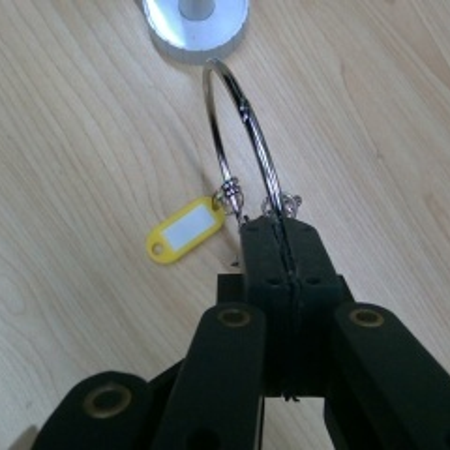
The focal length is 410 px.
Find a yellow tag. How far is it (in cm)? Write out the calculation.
Location: (194, 222)
Endpoints: (148, 255), (213, 209)
Span in pixels = sqrt((213 - 148)^2 + (255 - 209)^2) = 80 px
Actual span ≈ 4.3 cm
Depth = focal length * actual span / span in pixels = 410 * 4.3 / 80 = 22.0 cm
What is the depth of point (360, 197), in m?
0.233
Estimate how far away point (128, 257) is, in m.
0.224
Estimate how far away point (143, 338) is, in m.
0.221
